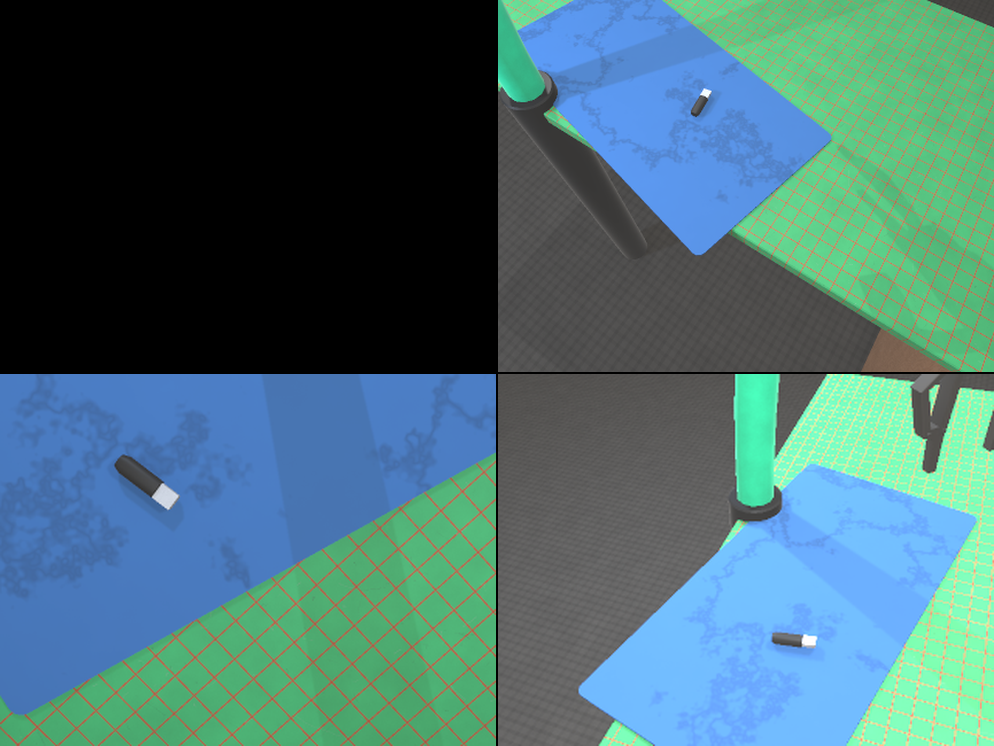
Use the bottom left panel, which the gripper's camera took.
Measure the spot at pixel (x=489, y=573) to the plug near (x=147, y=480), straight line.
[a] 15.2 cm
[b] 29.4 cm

b

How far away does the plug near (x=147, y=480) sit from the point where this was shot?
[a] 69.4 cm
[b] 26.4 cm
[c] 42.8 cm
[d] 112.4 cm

c

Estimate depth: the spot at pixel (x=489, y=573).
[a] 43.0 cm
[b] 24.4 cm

a

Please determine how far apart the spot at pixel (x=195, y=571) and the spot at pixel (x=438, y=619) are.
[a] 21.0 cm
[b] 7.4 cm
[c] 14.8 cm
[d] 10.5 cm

a

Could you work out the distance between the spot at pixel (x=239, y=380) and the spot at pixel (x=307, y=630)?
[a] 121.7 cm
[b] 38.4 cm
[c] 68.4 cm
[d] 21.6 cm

d

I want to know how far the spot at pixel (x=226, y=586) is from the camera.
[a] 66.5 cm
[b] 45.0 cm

b

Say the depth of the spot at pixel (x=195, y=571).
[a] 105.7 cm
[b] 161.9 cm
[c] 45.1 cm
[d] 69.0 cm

c

